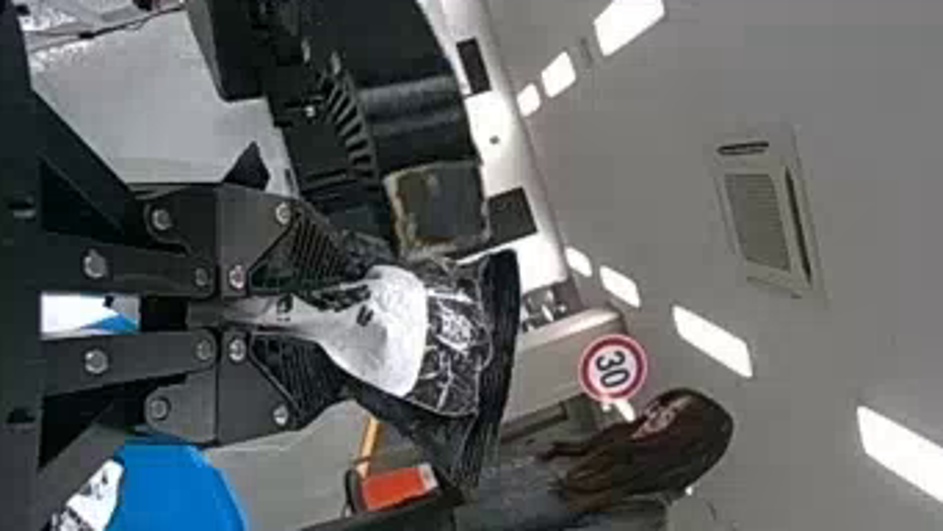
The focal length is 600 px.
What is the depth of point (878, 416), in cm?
283.6
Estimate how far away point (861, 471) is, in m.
3.157
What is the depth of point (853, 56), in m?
2.338
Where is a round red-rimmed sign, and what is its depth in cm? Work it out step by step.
Location: (612, 366)
Endpoints: (579, 367), (645, 367)
Apparent size = 645 − 579 = 66 px
Physical size ≈ 44.3 cm
Distance = focal length × physical size / apparent size = 600 × 44.3 / 66 = 402.7 cm
